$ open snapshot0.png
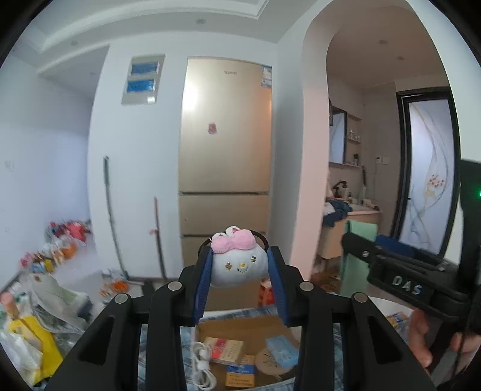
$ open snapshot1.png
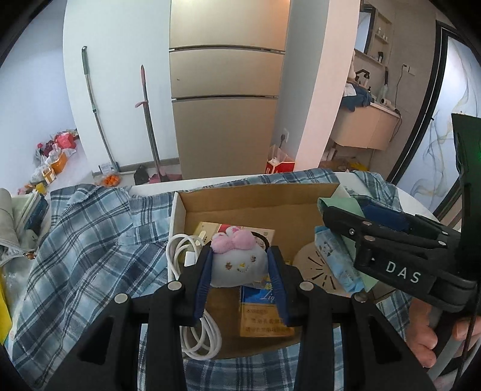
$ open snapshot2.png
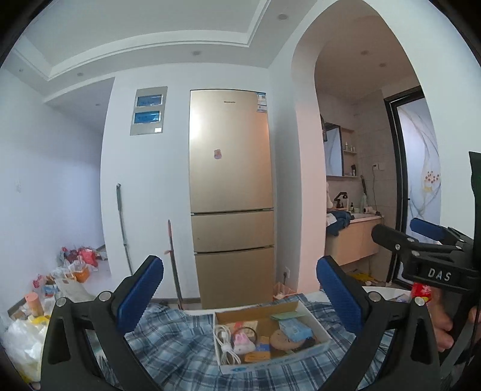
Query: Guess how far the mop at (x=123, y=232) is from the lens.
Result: 1.44 metres.
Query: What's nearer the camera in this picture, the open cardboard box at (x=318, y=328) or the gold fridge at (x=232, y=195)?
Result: The open cardboard box.
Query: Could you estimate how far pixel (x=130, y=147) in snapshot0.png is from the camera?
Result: 1.28 metres.
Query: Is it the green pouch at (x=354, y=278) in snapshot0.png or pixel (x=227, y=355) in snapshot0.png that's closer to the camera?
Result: The green pouch at (x=354, y=278) in snapshot0.png.
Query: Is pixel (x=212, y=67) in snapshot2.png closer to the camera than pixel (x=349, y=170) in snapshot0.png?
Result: Yes.
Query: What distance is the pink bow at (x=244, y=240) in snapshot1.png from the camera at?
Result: 0.12 metres.
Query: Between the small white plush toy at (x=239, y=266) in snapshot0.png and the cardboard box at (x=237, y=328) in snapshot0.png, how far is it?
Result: 0.38 metres.
